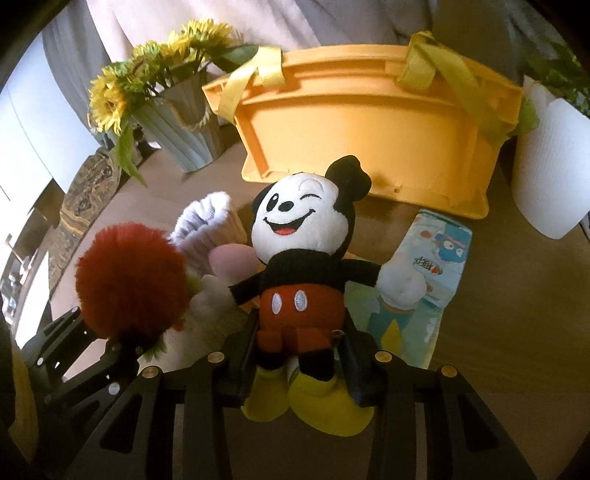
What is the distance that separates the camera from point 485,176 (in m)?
0.141

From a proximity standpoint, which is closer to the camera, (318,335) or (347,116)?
(318,335)

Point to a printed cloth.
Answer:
(402, 325)

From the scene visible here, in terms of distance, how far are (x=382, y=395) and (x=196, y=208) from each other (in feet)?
0.659

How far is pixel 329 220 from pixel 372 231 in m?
0.098

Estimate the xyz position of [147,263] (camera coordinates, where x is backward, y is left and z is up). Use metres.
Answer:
(-0.090, 0.070, -0.004)

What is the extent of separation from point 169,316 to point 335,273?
0.084 meters

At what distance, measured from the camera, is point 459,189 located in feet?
0.512

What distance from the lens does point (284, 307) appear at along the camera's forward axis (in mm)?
90

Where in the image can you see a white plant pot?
(549,177)

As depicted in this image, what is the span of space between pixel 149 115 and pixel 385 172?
33.3cm

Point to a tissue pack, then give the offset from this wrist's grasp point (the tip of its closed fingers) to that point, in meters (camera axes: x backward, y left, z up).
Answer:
[438,259], offset (-0.003, -0.094, 0.033)

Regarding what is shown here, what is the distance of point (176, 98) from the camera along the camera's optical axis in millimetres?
233

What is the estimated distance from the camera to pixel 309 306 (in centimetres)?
8.9

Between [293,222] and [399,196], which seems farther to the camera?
[399,196]

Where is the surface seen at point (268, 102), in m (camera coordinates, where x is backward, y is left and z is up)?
(-0.175, 0.027, 0.139)

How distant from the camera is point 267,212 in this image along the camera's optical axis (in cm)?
11.7

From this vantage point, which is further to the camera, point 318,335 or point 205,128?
point 205,128

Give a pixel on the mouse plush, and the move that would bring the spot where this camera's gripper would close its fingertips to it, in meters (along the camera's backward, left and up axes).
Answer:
[306, 273], offset (0.034, -0.002, 0.028)

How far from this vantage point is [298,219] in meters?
0.107

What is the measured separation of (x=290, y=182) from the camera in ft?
0.385
